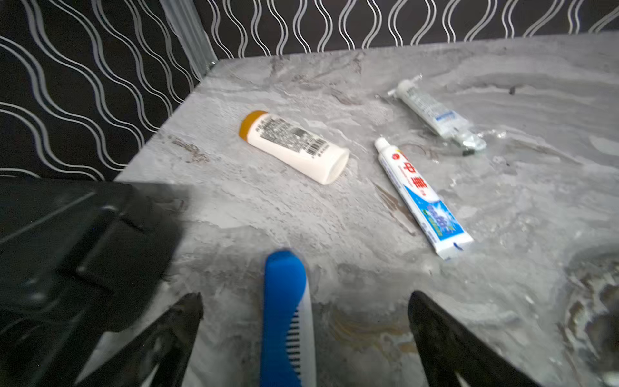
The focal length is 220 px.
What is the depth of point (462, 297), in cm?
12.7
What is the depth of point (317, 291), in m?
0.14
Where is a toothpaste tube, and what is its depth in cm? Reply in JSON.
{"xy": [446, 234], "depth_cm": 14.4}
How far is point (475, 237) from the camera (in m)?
0.15
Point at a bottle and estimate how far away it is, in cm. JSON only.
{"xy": [314, 156], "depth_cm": 18.4}
